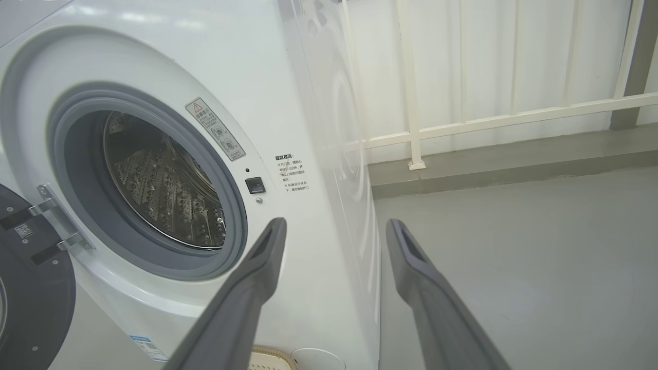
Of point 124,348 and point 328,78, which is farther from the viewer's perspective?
point 124,348

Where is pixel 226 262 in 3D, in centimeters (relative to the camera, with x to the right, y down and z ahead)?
(-16.9, 9.7, 41.4)

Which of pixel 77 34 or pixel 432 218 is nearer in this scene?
pixel 77 34

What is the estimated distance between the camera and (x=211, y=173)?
33.2cm

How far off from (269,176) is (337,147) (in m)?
0.124

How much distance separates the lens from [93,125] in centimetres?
39.8

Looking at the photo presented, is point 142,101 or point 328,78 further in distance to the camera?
point 328,78

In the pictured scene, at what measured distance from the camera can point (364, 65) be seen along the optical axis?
108.9cm

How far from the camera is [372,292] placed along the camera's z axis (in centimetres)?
56.0

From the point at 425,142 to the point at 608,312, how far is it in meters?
0.930

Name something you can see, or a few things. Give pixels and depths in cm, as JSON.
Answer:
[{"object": "white railing", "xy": [488, 123], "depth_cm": 107.7}]

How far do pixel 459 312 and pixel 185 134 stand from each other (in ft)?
1.138

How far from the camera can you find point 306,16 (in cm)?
27.6

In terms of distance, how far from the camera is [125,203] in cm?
50.5

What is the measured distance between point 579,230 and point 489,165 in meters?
0.417

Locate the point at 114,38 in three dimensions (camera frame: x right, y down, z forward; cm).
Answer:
(-23.3, -18.1, 26.2)

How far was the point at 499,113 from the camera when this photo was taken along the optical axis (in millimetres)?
1075

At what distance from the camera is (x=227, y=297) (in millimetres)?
70
